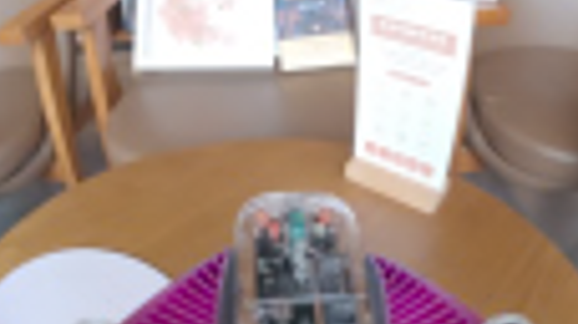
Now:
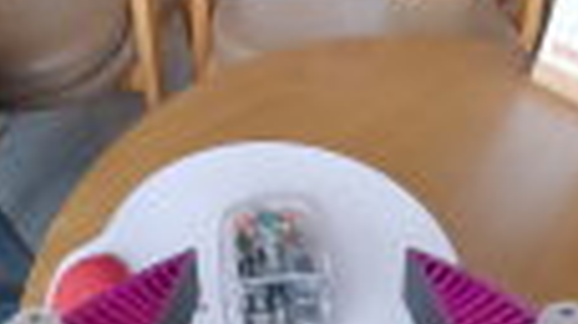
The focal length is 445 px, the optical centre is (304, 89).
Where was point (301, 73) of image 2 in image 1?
[133, 187]
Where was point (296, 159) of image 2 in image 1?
[107, 264]
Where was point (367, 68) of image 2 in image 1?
[189, 179]
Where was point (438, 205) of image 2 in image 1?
hidden
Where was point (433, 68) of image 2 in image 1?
[249, 175]
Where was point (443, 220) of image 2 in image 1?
hidden
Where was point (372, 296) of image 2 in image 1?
out of view
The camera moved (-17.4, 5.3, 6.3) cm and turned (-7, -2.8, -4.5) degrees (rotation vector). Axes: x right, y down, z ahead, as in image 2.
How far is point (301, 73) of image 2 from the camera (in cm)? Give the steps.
Same point in image 1: (133, 187)
Lens distortion: too large to triangulate
Depth ≈ 42.5 cm
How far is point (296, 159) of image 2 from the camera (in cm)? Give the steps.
Same point in image 1: (107, 264)
Lens distortion: too large to triangulate
Depth ≈ 33.2 cm
